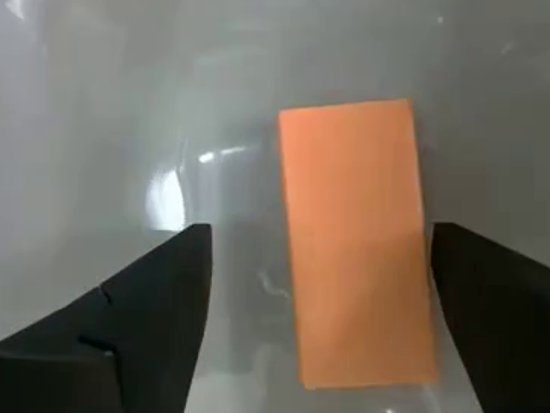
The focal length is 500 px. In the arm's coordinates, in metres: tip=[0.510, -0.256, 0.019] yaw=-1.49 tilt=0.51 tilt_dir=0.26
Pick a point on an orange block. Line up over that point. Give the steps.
Orange block: pixel (354, 156)
Going straight down, the gripper lands at: (336, 252)
Error right in the image: about 0.005 m
Error up in the image: about 0.019 m
Image right, in the arm's axes = (cos(yaw), sin(yaw)) = (cos(-1.49), sin(-1.49)) = (0.081, -0.997)
Image up, in the arm's axes = (-sin(yaw), cos(yaw)) = (0.997, 0.081)
Move = error right * image right + error up * image up = 0.005 * (0.081, -0.997) + 0.019 * (0.997, 0.081) = (0.019, -0.003) m
New position = tip + move = (0.510, -0.256) + (0.019, -0.003) = (0.529, -0.259) m
Distance to move = sqrt(0.019^2 + (-0.003)^2) = 0.019 m
Already lined up (within 0.02 m)? 0.019 < 0.02, so yes
